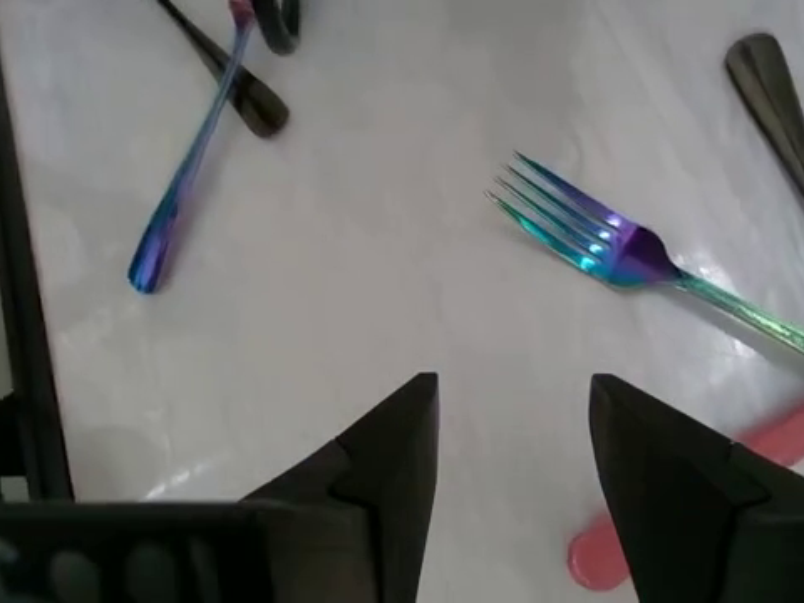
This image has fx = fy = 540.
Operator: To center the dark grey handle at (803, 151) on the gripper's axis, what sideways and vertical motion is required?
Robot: right by 10.8cm and up by 4.0cm
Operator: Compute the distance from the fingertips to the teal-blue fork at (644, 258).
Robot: 10.0cm
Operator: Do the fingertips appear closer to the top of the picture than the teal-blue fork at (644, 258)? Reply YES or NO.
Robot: NO
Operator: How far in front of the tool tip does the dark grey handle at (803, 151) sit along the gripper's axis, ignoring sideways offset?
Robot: 10.0cm
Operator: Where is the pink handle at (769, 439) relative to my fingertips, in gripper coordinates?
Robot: right by 8.6cm, down by 4.4cm and forward by 4.9cm
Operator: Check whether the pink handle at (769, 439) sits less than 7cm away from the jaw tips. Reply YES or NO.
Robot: NO
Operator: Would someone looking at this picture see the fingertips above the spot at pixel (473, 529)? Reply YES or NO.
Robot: YES
